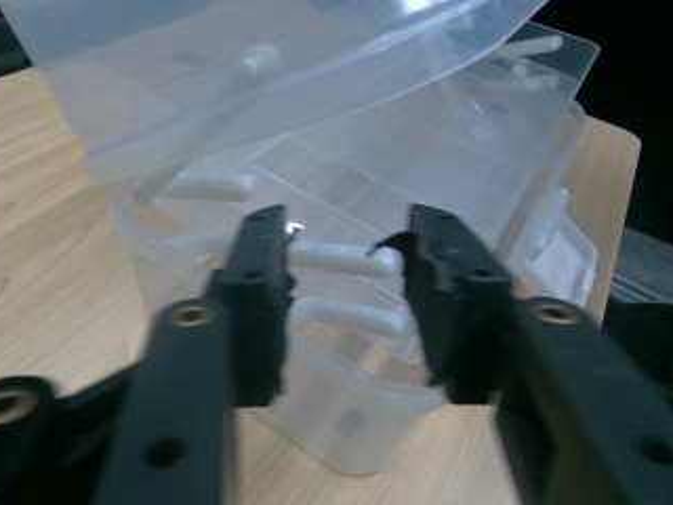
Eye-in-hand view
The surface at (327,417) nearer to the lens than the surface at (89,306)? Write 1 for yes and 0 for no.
1
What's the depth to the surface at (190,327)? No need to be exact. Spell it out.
Seventy-two millimetres.
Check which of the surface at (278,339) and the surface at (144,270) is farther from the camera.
The surface at (144,270).
